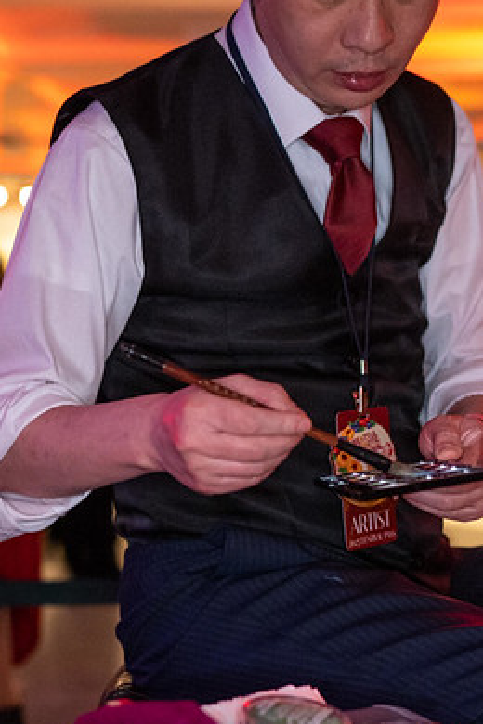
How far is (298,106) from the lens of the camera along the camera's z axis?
5.23 feet

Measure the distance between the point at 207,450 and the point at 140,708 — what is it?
0.25 m

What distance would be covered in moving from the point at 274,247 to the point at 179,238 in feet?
0.35

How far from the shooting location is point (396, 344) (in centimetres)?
167

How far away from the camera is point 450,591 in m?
1.69

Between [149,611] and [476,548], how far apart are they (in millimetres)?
492

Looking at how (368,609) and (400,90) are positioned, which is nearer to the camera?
(368,609)

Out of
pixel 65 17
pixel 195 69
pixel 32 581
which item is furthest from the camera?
pixel 65 17

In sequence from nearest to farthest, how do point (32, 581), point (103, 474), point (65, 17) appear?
point (103, 474) < point (32, 581) < point (65, 17)

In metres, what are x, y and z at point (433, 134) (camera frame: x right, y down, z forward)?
(0.25, -0.29, 1.78)

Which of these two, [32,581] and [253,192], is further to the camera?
[32,581]

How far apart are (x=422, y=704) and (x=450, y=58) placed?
1017cm

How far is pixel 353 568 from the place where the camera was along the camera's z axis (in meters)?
1.51

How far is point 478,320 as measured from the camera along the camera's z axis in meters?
1.76

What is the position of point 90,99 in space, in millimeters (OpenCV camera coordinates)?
(-170, -295, 1596)

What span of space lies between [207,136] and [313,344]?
0.26 metres

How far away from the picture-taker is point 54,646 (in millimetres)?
4575

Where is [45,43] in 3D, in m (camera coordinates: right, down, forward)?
(-1.44, -2.34, 10.49)

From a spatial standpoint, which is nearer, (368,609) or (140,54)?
(368,609)

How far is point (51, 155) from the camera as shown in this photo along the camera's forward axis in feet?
5.10

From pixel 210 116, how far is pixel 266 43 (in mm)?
106

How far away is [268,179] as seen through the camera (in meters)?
1.56

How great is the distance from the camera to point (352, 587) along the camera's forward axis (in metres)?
1.44
